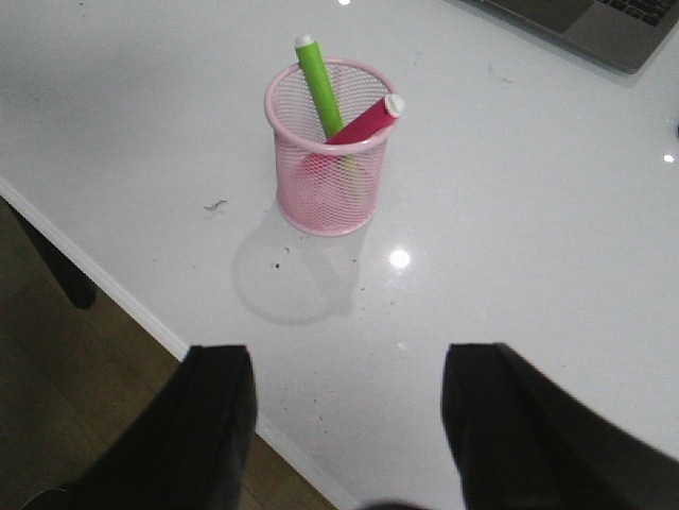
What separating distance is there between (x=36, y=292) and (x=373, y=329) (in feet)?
3.478

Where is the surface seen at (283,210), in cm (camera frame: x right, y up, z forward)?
(-4.1, 2.5, 41.0)

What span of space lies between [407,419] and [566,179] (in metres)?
0.254

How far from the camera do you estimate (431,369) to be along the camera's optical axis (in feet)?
1.156

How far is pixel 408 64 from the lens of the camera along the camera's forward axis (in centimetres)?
52.5

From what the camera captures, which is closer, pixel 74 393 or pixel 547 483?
pixel 547 483

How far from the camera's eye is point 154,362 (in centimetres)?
109.4

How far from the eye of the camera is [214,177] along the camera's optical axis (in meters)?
0.433

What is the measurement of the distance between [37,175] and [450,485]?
38.3 cm

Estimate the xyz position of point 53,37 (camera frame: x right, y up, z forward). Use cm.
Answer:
(-27.8, 20.1, 51.8)

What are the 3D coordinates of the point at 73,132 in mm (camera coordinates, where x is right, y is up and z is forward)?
(-226, 95, 452)

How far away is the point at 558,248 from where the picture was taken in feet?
1.351

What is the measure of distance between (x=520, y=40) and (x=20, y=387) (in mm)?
1087

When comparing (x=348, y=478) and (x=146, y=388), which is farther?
(x=146, y=388)

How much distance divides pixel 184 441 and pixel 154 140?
408mm

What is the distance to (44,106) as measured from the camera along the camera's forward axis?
0.466 m

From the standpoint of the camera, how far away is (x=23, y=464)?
978 mm

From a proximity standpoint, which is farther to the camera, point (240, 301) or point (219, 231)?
point (219, 231)

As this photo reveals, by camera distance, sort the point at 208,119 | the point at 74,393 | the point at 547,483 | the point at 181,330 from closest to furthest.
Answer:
1. the point at 547,483
2. the point at 181,330
3. the point at 208,119
4. the point at 74,393

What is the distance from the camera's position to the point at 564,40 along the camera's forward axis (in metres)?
0.547

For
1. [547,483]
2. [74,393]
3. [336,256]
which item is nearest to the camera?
[547,483]

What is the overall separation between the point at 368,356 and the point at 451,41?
358 mm

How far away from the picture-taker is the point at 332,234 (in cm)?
40.4
